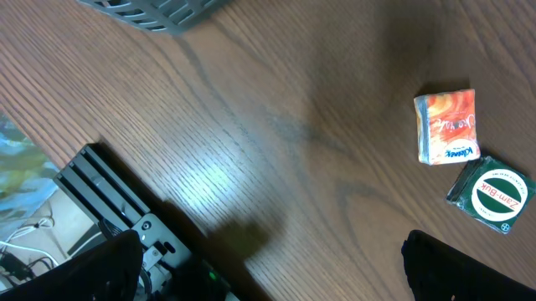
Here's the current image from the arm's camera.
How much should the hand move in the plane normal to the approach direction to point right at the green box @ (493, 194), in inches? Right by 9.3 in, then down by 3.6 in
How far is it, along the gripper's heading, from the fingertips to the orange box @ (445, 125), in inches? 7.3 in
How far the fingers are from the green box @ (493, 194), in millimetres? 301 mm
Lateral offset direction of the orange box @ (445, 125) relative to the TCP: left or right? Right
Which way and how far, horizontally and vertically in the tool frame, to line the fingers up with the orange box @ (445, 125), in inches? Right by 7.0 in, then down by 1.0 in
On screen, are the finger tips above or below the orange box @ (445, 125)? Below
